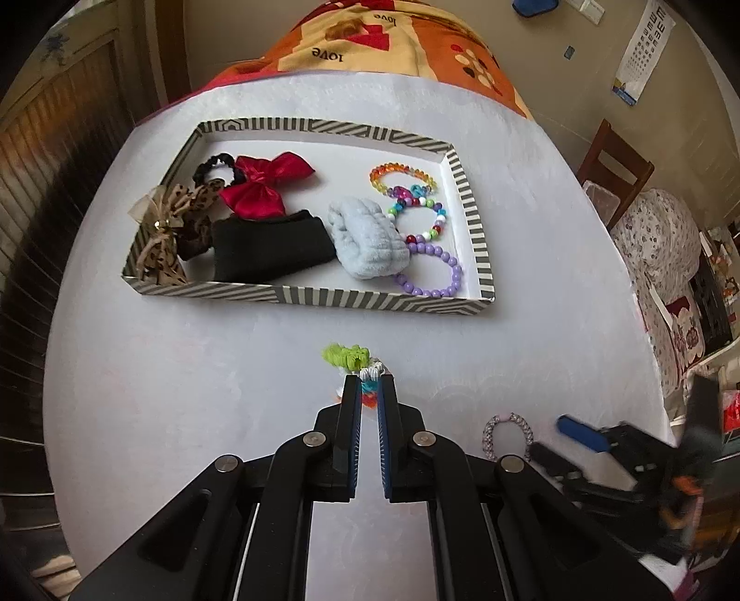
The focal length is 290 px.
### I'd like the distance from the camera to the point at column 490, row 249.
about 30.7 centimeters

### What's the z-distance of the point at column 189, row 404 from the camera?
about 18.2 centimeters

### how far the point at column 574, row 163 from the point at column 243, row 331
about 126.9 centimeters

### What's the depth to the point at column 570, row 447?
about 22.7 centimeters

